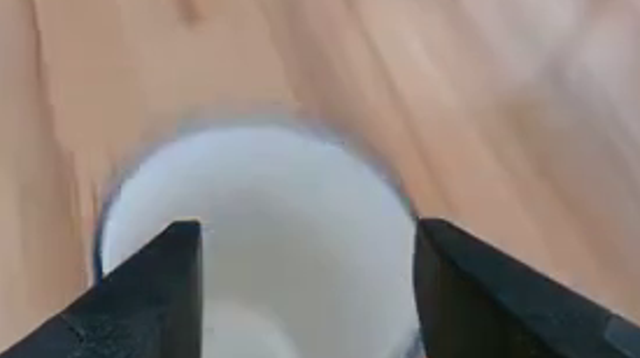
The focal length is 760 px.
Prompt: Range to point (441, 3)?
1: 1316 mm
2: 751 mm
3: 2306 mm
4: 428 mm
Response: 4: 428 mm

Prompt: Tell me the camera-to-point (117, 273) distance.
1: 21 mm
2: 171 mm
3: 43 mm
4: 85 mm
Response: 4: 85 mm

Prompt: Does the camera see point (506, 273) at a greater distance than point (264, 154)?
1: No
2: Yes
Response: 1: No

